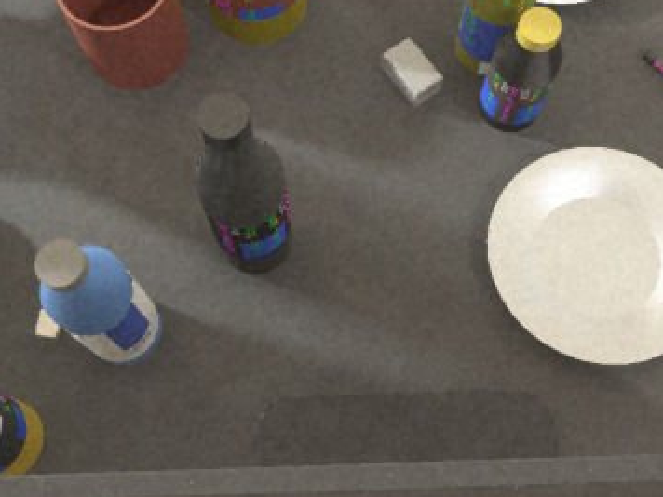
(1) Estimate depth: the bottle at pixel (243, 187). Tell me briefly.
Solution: The bottle at pixel (243, 187) has a depth from the camera of 0.574 m.
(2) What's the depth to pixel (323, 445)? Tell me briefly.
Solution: In this image, the depth of pixel (323, 445) is roughly 0.680 m.
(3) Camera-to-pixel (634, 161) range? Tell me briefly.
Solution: Along the camera's viewing axis, pixel (634, 161) is 0.738 m out.
